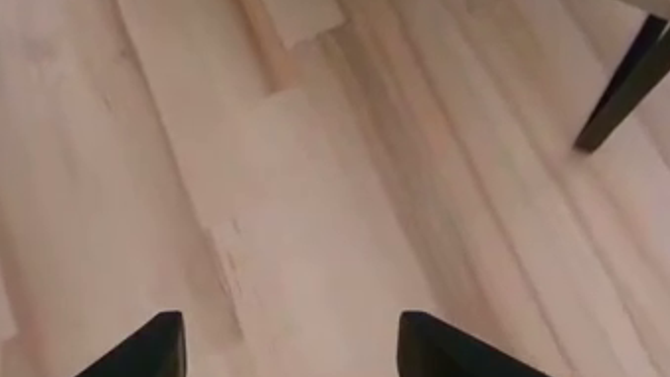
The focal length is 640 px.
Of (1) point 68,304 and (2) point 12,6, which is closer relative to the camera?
(1) point 68,304

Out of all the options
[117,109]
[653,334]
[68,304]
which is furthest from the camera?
[117,109]

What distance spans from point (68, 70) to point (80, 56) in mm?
13

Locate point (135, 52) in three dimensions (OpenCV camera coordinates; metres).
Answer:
(-0.138, -0.094, 0.430)

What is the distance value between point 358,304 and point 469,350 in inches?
11.28

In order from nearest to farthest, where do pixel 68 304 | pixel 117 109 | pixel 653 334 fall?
pixel 653 334 < pixel 68 304 < pixel 117 109

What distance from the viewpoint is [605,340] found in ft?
1.176

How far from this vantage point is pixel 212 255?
1.272 feet

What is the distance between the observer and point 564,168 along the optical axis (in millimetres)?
385

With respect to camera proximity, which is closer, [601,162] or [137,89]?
[601,162]

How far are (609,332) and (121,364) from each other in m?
0.334

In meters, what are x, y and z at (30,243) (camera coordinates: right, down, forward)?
(-0.202, 0.036, 0.399)

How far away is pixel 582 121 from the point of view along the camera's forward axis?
39.1 cm

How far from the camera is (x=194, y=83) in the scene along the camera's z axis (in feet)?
1.377

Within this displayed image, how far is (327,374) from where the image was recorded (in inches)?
14.33

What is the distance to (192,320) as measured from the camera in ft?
1.240

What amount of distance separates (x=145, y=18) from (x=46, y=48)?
0.076 m

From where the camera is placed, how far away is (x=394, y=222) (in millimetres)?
385

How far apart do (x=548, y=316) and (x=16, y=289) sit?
1.065ft

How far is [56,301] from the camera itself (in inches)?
15.27

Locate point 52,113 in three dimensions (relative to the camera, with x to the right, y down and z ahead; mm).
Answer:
(-196, -53, 423)

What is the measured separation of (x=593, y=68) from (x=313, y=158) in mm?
170
